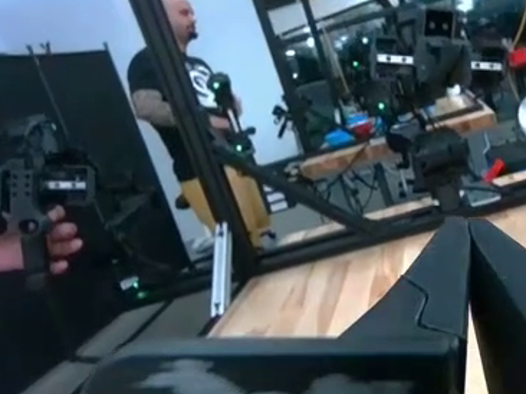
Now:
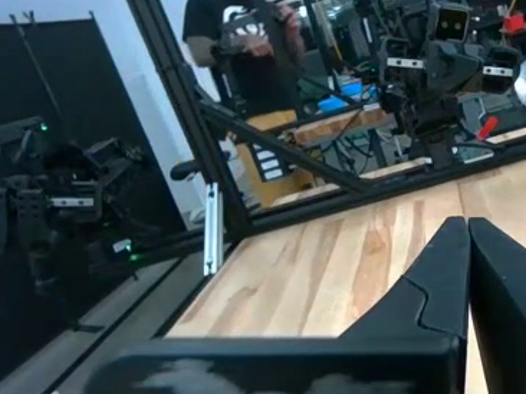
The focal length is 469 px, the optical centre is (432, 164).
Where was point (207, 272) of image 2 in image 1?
[215, 313]
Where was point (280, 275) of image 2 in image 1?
[289, 318]
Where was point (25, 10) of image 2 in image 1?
[42, 41]
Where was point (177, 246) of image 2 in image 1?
[184, 285]
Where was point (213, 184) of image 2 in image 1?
[222, 224]
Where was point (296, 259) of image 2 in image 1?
[304, 301]
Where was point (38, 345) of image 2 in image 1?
[34, 376]
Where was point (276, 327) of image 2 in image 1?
hidden
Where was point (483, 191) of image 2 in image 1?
hidden
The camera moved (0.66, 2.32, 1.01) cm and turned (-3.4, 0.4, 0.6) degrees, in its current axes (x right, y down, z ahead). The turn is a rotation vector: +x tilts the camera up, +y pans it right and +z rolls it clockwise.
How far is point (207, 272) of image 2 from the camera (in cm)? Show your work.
In image 1: (215, 313)
Lens distortion: small
Without the rotation = (215, 313) rotated by (3.4, -0.4, -0.6) degrees = (216, 286)
Shift in y = 286 - 272 = 14 px
Pixels from centre = 286 - 164 = 122 px
Depth = (focal length · move down - pixels from centre · move ahead) / shift = (469 · 2.32 - 122 · 1.01) / 14 = (1088.08 - 123.22) / 14 = 964.86 / 14 = 68.9 cm
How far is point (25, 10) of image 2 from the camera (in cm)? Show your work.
In image 1: (42, 41)
Lens distortion: too large to triangulate
Depth ≈ 279.4 cm
